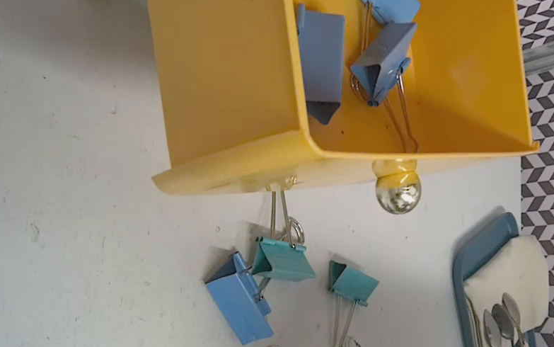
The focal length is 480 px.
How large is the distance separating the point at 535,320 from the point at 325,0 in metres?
0.631

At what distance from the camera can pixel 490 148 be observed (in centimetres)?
30.8

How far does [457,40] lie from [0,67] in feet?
0.886

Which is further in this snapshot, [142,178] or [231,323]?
[231,323]

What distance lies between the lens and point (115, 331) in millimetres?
268

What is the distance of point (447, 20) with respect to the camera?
1.066 ft

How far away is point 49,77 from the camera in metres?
0.264

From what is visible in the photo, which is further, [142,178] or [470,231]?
[470,231]

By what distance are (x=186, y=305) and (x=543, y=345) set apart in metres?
0.721

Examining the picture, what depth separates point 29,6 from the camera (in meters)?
0.263

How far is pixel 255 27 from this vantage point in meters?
0.149

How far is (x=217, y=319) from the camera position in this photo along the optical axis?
0.319 meters

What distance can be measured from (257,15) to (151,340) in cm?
20.5

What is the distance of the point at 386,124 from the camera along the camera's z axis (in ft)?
1.023

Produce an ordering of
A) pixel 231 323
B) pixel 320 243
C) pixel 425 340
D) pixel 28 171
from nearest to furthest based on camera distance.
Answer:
pixel 28 171
pixel 231 323
pixel 320 243
pixel 425 340

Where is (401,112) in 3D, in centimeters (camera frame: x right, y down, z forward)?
(8.7, -3.8, 32.7)

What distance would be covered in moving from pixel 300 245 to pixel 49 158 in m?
0.190

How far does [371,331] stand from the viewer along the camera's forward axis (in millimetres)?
442

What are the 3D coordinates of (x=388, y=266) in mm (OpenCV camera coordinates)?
(116, 91, 476)

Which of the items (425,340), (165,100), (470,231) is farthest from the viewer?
(470,231)

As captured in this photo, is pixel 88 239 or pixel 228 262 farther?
pixel 228 262

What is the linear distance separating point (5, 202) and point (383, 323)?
1.143 ft

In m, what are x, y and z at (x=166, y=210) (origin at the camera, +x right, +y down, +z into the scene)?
(-0.068, 0.024, 0.303)
